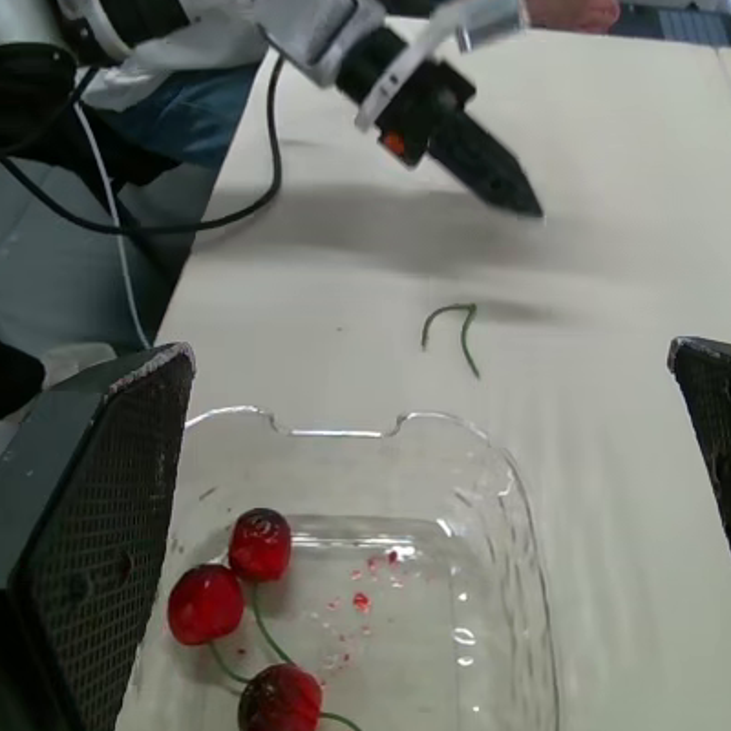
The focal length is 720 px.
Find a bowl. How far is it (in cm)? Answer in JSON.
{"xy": [410, 602], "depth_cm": 31.5}
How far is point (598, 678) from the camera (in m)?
0.29
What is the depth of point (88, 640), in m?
0.07
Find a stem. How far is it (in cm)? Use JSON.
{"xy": [258, 616], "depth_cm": 30.9}
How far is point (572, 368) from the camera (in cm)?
40.1
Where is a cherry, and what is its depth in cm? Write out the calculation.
Position in the image: (207, 602)
Endpoints: (168, 616), (241, 592)
Apparent size = √((241 − 168)² + (616 − 592)²) = 77 px
True size ≈ 2.9 cm
Depth = focal length × true size / apparent size = 720 × 2.9 / 77 = 27.1 cm
